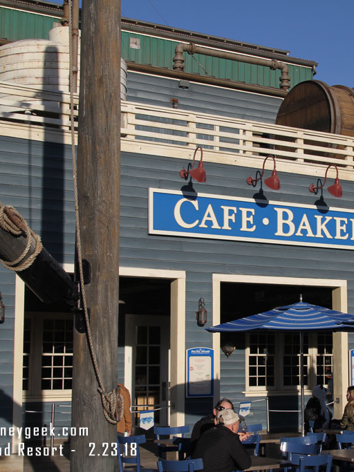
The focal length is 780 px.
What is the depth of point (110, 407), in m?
5.531
